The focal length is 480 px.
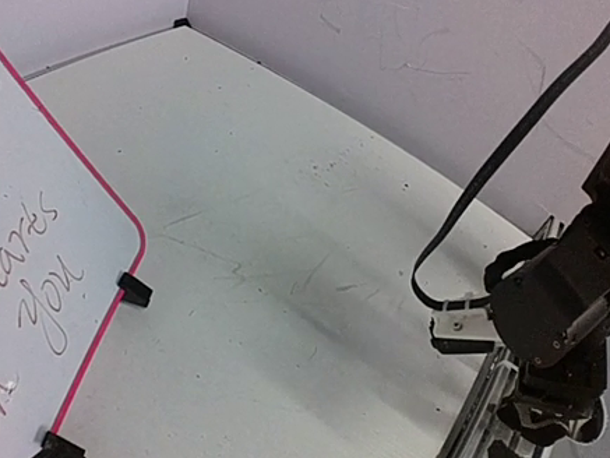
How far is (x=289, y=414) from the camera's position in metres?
0.377

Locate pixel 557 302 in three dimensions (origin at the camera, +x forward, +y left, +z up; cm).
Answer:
(21.9, -13.0, -3.7)

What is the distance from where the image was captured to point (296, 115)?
27.12 inches

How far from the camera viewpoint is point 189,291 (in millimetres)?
432

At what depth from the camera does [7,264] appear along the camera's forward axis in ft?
0.938

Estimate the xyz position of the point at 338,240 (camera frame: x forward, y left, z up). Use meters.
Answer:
(0.533, -0.038, -0.013)

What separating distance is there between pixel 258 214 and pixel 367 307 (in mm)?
158

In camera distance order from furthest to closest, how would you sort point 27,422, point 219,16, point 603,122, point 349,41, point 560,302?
point 219,16, point 349,41, point 603,122, point 27,422, point 560,302

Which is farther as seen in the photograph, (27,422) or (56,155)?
(56,155)

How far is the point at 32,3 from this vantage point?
21.93 inches

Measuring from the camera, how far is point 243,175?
0.565 metres

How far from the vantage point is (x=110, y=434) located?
320 mm

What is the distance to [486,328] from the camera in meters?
0.344

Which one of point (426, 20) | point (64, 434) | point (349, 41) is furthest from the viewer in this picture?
point (349, 41)

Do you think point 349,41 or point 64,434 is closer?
point 64,434

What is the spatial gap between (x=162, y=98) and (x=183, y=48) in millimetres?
171

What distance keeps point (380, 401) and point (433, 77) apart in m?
0.465

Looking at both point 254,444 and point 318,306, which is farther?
point 318,306

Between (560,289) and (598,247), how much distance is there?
0.034m

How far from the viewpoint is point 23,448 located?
25.7 centimetres

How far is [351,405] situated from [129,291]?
0.216m

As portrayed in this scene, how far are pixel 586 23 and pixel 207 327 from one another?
1.876ft

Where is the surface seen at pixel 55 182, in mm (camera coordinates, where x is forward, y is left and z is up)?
(340, 197, 38)
